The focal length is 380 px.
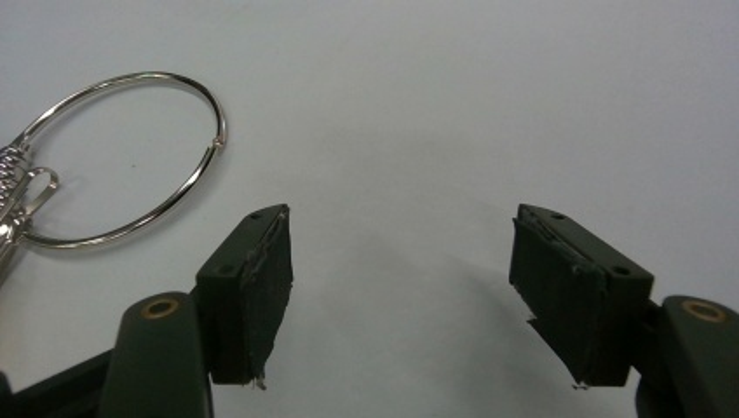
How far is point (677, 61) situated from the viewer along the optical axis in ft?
0.54

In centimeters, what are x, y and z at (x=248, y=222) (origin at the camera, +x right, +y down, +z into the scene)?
(-2.7, 0.3, 8.6)

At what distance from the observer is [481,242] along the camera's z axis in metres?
0.12

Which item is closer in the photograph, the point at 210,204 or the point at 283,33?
the point at 210,204

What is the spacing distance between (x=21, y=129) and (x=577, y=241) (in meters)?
0.22

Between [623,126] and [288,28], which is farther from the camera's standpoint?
[288,28]

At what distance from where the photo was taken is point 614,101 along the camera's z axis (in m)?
0.15

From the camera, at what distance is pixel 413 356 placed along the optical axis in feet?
0.35

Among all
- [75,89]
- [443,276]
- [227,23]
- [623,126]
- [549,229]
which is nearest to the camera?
[549,229]

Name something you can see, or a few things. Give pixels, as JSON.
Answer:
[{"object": "key ring", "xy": [131, 157]}]

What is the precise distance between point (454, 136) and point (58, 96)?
0.18 meters

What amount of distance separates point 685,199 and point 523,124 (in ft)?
0.20

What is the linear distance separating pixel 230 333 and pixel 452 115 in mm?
122

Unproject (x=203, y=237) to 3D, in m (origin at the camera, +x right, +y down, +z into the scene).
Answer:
(-0.057, 0.010, 0.131)

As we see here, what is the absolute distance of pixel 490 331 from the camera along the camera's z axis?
4.33 inches

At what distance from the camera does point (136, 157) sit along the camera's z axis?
0.498 feet

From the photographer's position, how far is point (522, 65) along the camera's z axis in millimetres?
168

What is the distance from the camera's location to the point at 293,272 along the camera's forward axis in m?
0.12
